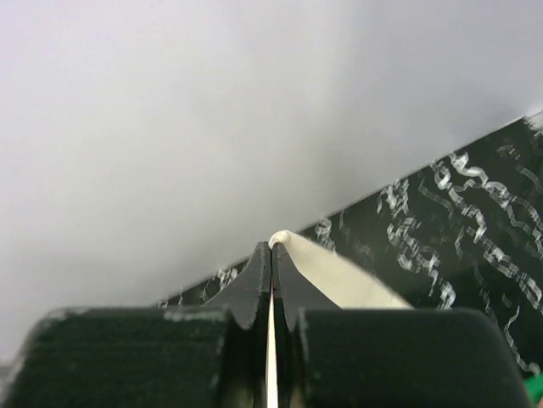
Prompt: If I'm looking through this camera, how far away is the spot at pixel (379, 50)? A rough figure will do.
Response: 365 mm

Prompt: Could you estimate how far the spot at pixel (455, 30) is from the camera? A rough figure will do.
Response: 372 mm

Prompt: does the spot at pixel (318, 146) sit further than 300 mm away from the lens
True or false?
Response: True

Prompt: The spot at pixel (101, 294) is further than the spot at pixel (40, 234) by how much? A rough figure will do.
Response: 207 mm

Prompt: How far apart are the spot at pixel (85, 237) and the spot at pixel (378, 119) in real space, point to point? A rough figure will do.
Response: 455 mm

Prompt: If I'm looking through this camera, how far away is the spot at pixel (85, 237)? A rough figure will do.
Response: 484 mm

Prompt: I'm wondering how far the spot at pixel (318, 146) is from the spot at pixel (101, 294). A rough figure will do.
Response: 514 mm

Prompt: How far away does the spot at pixel (378, 119) sit from the point where this was shot? A rough figure will do.
Response: 459 mm

